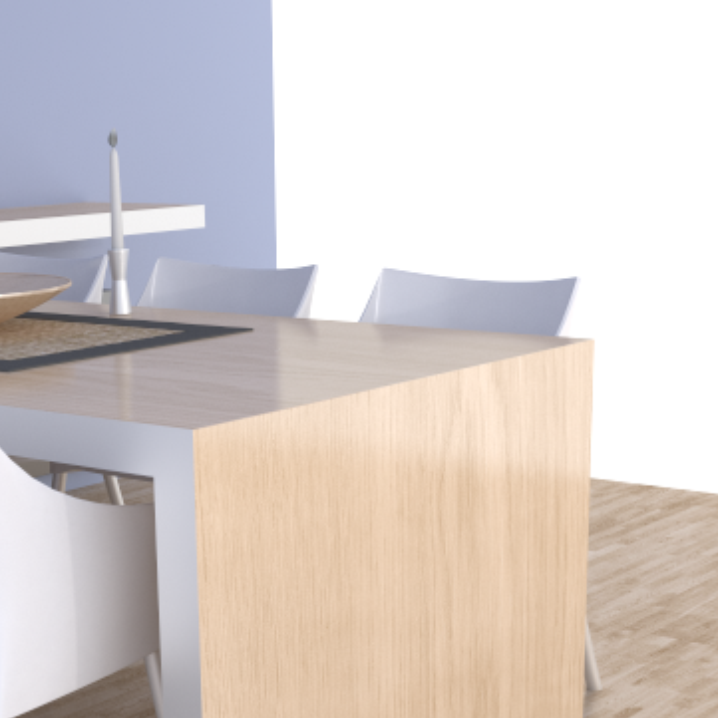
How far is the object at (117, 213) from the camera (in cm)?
337.9
